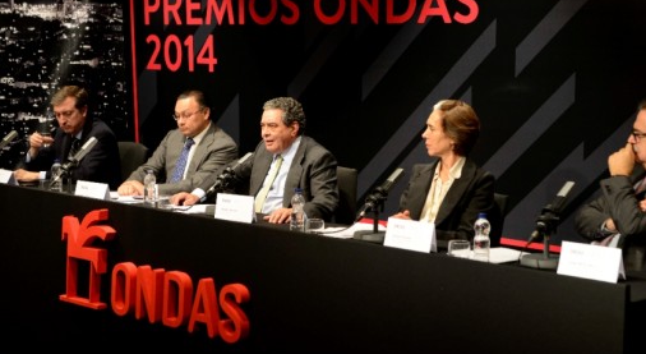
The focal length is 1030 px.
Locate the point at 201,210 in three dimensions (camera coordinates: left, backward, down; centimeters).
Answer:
(49, -417, 13)

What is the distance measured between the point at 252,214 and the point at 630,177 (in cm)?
140

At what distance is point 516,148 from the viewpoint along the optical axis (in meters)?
5.38

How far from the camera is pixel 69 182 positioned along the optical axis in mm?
4647

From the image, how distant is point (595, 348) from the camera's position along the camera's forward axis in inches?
106

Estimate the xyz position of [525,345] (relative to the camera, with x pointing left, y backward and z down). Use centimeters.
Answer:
(-57, -287, 47)

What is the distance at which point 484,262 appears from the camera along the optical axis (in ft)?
9.80

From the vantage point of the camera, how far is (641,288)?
9.35ft

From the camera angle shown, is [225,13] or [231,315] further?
[225,13]

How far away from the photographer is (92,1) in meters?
6.89

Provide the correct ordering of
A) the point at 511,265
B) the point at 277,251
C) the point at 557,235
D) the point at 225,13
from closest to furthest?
the point at 511,265 → the point at 277,251 → the point at 557,235 → the point at 225,13

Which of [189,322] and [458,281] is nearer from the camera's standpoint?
[458,281]

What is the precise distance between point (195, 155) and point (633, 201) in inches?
97.0

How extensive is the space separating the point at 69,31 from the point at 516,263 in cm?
448

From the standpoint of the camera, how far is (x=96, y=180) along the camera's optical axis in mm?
5385

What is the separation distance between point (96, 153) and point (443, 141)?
2.12 meters

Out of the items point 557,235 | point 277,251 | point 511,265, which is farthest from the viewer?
point 557,235

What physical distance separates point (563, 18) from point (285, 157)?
1582 mm

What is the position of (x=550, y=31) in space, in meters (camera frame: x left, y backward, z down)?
(-1.14, -5.15, -0.73)

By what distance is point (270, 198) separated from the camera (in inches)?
186

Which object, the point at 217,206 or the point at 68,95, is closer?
the point at 217,206

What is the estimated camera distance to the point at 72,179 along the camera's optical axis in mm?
5170

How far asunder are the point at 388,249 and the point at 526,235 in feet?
7.64
